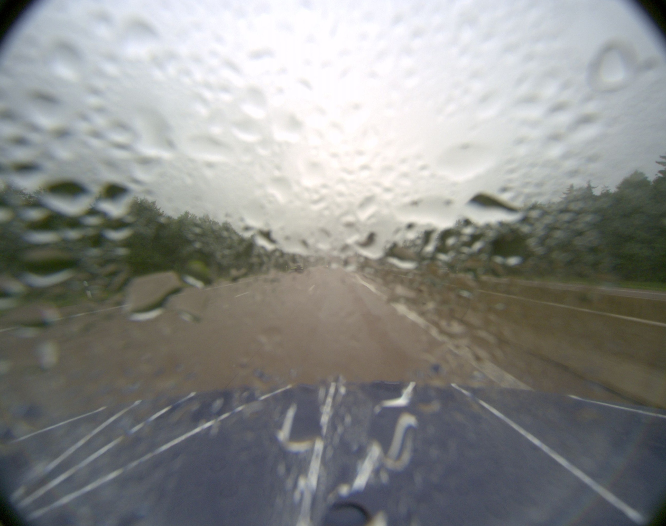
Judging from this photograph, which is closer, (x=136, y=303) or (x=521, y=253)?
(x=136, y=303)

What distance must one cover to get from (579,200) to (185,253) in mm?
75261

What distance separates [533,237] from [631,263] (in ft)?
58.3

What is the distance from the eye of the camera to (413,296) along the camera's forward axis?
387 inches

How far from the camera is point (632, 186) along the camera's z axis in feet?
143

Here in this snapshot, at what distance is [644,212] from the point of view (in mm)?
33098

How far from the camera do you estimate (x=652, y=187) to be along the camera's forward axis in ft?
110

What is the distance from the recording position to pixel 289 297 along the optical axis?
1183 centimetres

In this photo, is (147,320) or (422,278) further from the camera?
(422,278)

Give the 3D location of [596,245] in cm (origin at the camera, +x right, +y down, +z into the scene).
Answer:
(4494, -342, 4003)

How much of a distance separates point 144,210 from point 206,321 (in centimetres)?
4385

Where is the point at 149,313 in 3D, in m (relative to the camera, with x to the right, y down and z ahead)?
(-6.99, 1.79, 8.84)

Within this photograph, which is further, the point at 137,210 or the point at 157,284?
the point at 137,210

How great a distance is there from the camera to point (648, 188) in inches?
1338

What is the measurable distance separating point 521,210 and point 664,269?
27406 mm

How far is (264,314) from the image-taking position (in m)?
7.97

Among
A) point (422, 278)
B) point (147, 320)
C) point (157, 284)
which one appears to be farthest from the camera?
point (157, 284)

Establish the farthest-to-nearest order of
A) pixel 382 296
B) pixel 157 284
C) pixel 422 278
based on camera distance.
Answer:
1. pixel 157 284
2. pixel 422 278
3. pixel 382 296

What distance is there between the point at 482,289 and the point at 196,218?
5467cm

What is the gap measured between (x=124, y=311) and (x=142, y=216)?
126ft

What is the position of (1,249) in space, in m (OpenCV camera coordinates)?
(-24.88, -1.23, 17.48)

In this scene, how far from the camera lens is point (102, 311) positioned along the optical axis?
9.57 metres

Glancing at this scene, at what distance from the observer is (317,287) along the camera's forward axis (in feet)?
51.7
